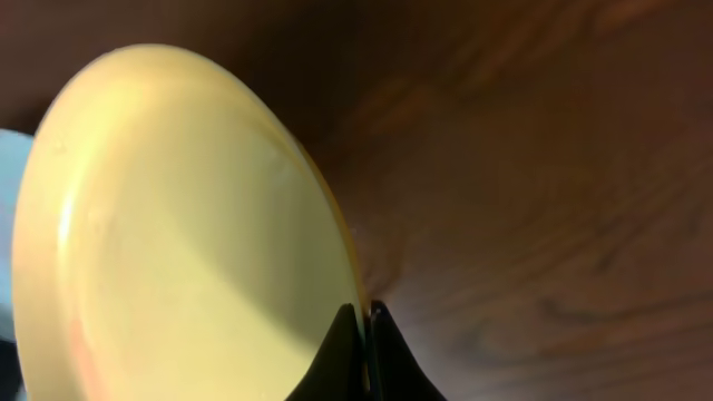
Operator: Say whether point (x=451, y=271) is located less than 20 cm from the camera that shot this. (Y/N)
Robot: N
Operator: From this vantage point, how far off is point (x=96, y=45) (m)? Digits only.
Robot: 0.342
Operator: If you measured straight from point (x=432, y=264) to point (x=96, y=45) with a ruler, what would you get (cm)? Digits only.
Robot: 37.4
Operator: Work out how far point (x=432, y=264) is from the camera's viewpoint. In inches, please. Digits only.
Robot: 12.0
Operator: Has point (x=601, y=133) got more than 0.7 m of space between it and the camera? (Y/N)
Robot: N
